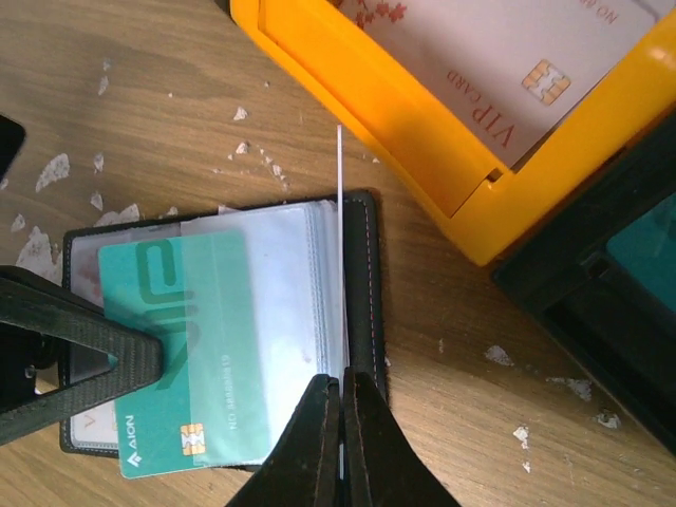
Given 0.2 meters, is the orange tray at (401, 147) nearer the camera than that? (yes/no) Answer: yes
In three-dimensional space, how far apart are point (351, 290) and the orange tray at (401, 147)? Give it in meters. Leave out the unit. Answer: 0.058
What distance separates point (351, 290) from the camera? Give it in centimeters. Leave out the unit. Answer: 15.0
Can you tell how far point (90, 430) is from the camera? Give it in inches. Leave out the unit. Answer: 7.1
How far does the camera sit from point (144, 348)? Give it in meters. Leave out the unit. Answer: 0.145
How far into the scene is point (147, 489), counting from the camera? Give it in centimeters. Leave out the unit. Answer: 18.0
